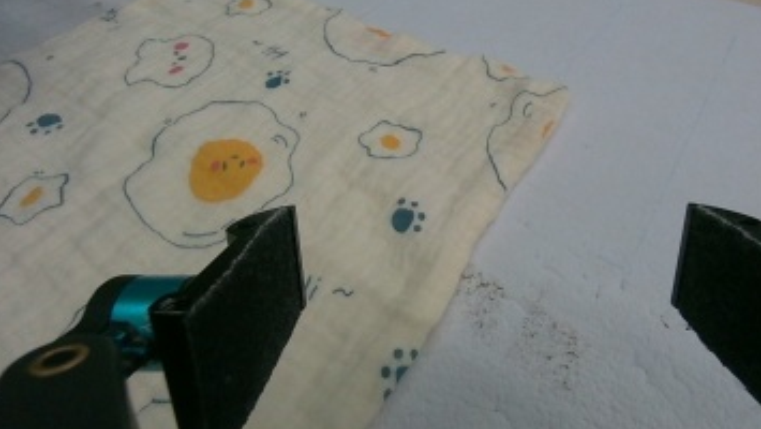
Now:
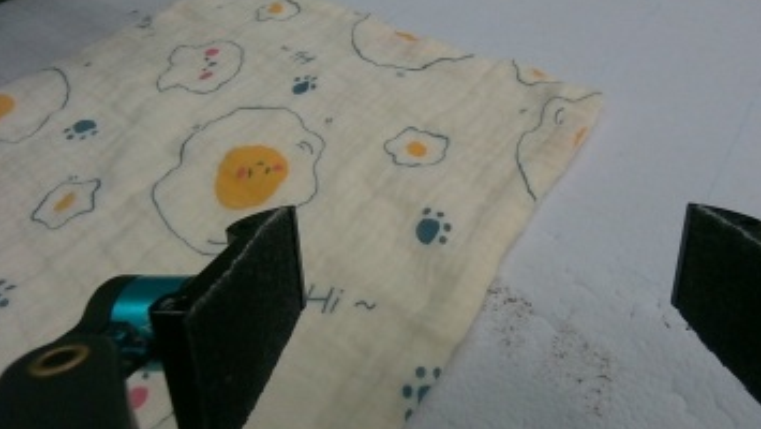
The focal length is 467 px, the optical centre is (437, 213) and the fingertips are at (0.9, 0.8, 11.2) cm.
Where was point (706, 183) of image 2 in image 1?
[665, 173]
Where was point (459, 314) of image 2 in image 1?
[434, 298]
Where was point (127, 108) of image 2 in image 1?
[94, 102]
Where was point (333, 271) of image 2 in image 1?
[311, 260]
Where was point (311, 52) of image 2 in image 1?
[284, 47]
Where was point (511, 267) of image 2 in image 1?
[483, 253]
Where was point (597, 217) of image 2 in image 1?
[564, 205]
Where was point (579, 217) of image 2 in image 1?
[547, 206]
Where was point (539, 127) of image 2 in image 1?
[508, 120]
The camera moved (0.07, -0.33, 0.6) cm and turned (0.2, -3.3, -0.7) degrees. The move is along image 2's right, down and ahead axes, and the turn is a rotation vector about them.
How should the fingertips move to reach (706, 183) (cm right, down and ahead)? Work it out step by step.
Match in image 1: (665, 173)
Lens distortion: small
Without the rotation = (665, 173) rotated by (-0.2, 3.3, 0.7) degrees = (700, 176)
Parallax in y = 176 - 183 = -7 px, too small to triangulate
Depth ≈ 19.3 cm
Right of the camera = (x - centre x) × depth / focal length = (706 - 437) × 19.3 / 467 = 11.1 cm
Down from the camera = (y - centre y) × depth / focal length = (183 - 213) × 19.3 / 467 = -1.2 cm
Offset = (right, down, depth) - fingertips = (11.1, -1.2, 19.3) - (0.9, 0.8, 11.2) = (10.2, -2.0, 8.1) cm
Would closing now pinch that exact spot? no
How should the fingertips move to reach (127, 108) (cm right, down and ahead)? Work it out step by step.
Match in image 1: (94, 102)
Lens distortion: small
Without the rotation = (94, 102) rotated by (-0.2, 3.3, 0.7) degrees = (135, 104)
Parallax in x = 135 - 127 = 8 px, too small to triangulate
Depth ≈ 24.5 cm
Right of the camera ≈ -16.5 cm
Down from the camera ≈ -5.6 cm
Offset = (right, down, depth) - fingertips = (-16.5, -5.6, 24.5) - (0.9, 0.8, 11.2) = (-17.4, -6.4, 13.3) cm
Would closing now pinch that exact spot? no
